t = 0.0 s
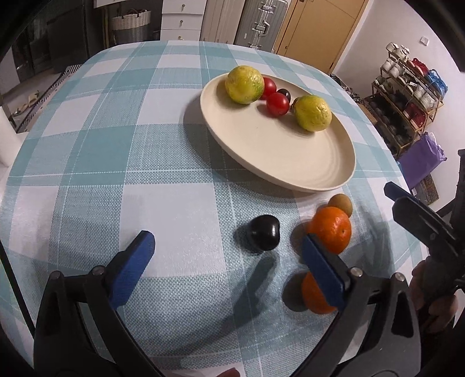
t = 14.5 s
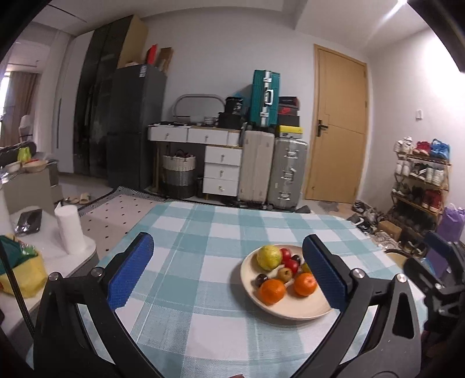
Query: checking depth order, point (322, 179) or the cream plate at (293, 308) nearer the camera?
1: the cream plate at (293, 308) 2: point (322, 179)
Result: 1
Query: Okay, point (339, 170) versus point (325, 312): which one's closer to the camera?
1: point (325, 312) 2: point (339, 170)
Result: 1
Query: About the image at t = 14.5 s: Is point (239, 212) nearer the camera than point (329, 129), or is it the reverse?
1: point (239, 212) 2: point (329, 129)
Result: 1
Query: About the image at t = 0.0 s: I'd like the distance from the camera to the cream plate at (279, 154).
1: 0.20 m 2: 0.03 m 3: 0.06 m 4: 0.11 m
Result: 1
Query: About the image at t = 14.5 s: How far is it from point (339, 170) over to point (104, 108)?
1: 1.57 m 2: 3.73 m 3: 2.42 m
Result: 2
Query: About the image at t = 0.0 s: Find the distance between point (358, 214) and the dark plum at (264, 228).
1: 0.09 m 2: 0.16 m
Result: 2
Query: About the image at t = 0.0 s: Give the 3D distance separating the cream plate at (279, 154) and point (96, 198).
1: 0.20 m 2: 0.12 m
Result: 1
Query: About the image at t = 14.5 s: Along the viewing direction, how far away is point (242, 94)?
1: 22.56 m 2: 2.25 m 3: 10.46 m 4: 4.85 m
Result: 2
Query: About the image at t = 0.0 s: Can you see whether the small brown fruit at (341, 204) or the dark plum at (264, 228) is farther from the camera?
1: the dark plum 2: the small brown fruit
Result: 2
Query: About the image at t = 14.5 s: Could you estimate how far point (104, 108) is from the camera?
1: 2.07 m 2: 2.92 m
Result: 1
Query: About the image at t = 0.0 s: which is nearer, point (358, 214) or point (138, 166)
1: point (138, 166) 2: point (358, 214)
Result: 1
